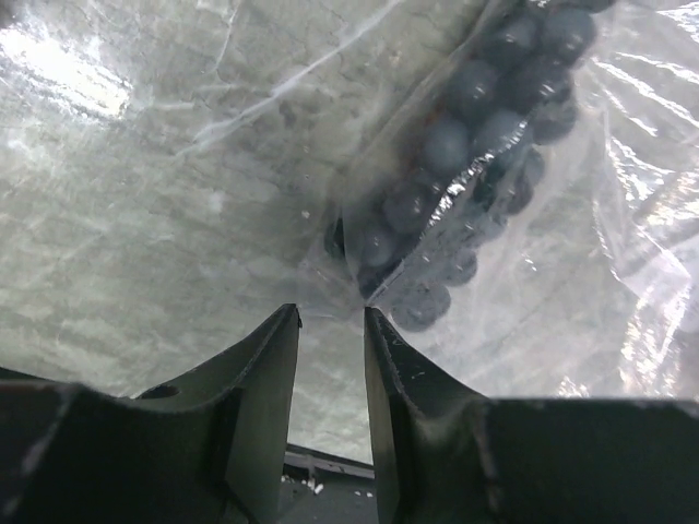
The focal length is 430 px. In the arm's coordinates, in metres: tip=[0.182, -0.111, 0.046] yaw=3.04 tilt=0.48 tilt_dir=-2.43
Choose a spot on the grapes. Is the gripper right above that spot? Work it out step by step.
Grapes: at (470, 120)
Where the gripper would land: (303, 260)
Error right in the picture ≈ 0.051 m
Error up in the picture ≈ 0.060 m
Picture right, in the arm's axes = (cos(yaw), sin(yaw)) = (cos(3.04), sin(3.04)) = (-0.995, 0.101)
Picture up, in the arm's axes = (-sin(yaw), cos(yaw)) = (-0.101, -0.995)
Move = error right · picture right + error up · picture up = 0.051 · (-0.995, 0.101) + 0.060 · (-0.101, -0.995) = (-0.057, -0.055) m
Goal = tip + move = (0.182, -0.111) + (-0.057, -0.055) = (0.125, -0.166) m
Length of the move = √((-0.057)² + (-0.055)²) = 0.079 m
Lined up (within 0.02 m)? 0.079 ≥ 0.02, so no
